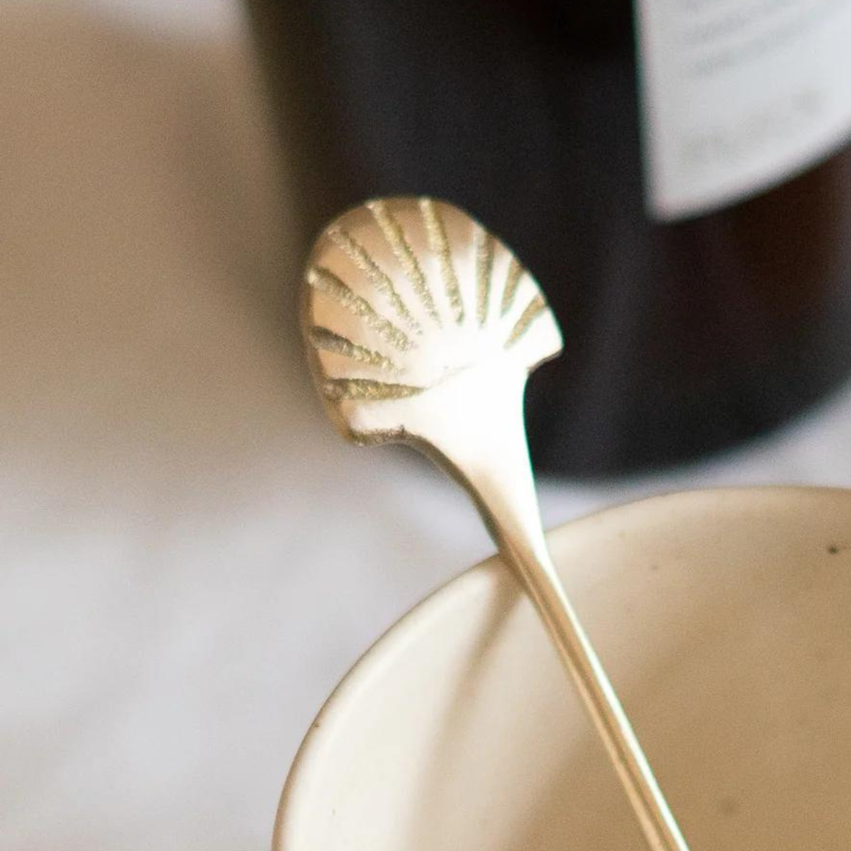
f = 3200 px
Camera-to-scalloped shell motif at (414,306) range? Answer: About 307mm.
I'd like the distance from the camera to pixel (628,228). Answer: About 373mm.
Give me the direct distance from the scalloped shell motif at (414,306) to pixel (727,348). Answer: About 94mm.
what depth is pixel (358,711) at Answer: About 290mm.
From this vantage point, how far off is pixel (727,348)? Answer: About 396mm.
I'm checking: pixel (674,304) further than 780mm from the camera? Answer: Nope.
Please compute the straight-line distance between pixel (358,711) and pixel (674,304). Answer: About 111mm.
